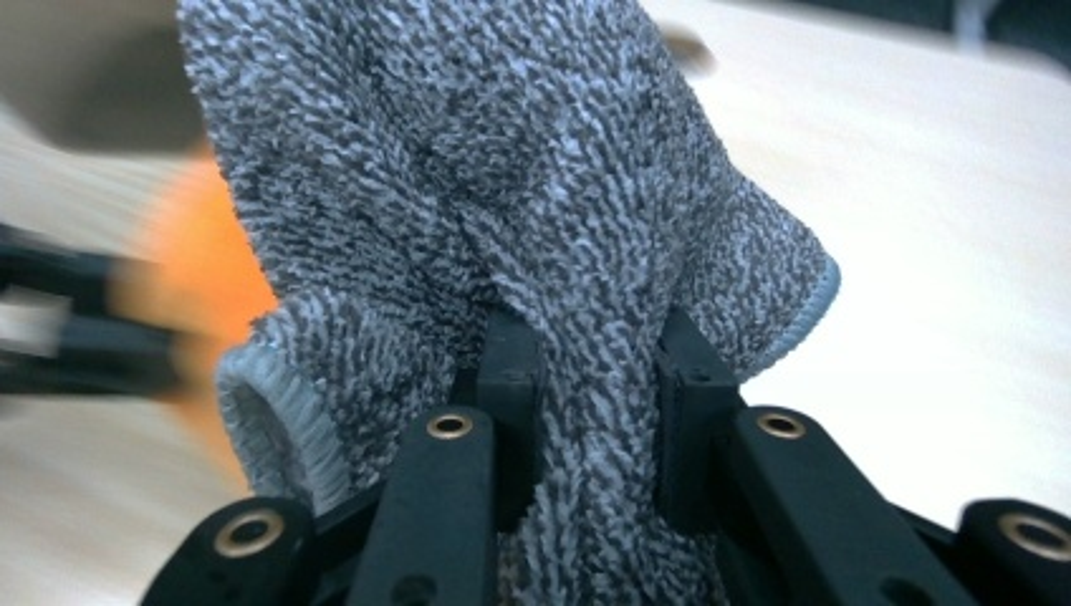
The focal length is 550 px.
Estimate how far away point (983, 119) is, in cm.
32.9
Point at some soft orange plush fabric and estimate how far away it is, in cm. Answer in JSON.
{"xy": [198, 291], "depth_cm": 14.7}
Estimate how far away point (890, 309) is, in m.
0.25
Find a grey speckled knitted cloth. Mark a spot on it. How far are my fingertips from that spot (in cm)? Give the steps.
Where the fingertips would meet: pixel (578, 334), depth ≈ 11.2 cm
Grey speckled knitted cloth: pixel (473, 160), depth ≈ 8.5 cm
Ahead = object depth - fingertip depth = 8.5 - 11.2 = -2.7 cm
Right of the fingertips ≈ -1.8 cm
Down from the fingertips ≈ -2.9 cm
Straight-line distance = sqrt(ahead^2 + right^2 + down^2) = sqrt((-2.7)^2 + (-1.8)^2 + (-2.9)^2) = 4.4 cm
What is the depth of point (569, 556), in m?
0.07
